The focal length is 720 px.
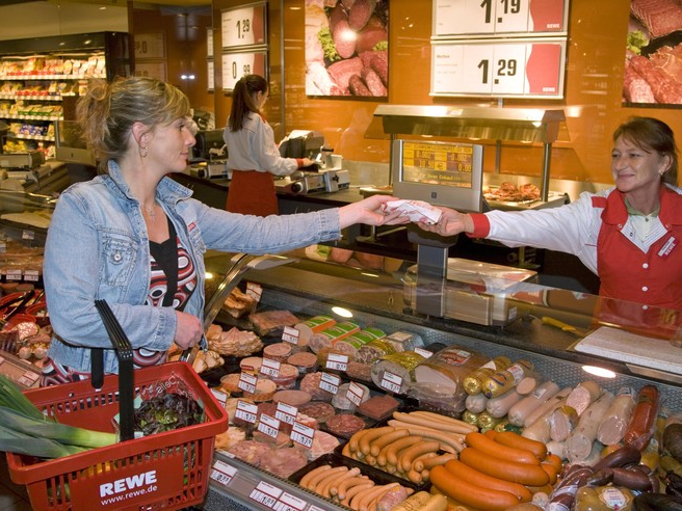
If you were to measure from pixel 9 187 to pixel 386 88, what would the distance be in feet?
12.8

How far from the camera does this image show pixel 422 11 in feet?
23.8

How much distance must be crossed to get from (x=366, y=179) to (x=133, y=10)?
15.9ft

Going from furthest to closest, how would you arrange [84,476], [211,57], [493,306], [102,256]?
[211,57], [493,306], [102,256], [84,476]

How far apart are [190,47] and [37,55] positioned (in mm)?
3466

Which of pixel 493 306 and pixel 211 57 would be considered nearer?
pixel 493 306

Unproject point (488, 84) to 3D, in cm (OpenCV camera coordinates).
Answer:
(139, -162, 680)

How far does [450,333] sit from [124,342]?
1.37 metres

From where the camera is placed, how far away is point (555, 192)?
654 cm

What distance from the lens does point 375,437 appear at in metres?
2.42

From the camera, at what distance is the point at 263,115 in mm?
9104

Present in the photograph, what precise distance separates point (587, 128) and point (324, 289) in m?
4.13

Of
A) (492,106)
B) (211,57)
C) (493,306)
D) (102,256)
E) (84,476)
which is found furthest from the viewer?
(211,57)

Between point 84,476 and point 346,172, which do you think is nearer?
point 84,476

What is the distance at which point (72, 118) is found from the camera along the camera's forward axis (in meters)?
8.50

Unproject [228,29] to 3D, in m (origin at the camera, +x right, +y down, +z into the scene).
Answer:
(-1.46, -2.92, 9.21)

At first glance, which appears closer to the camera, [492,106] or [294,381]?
[294,381]

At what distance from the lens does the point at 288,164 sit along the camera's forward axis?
6.81m

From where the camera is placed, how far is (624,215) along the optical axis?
119 inches

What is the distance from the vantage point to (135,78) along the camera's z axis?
2117 millimetres

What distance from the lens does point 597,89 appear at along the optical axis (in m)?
6.27

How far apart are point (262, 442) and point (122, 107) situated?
1.23m

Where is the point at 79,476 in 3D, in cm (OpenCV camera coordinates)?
(-60, 51, 163)
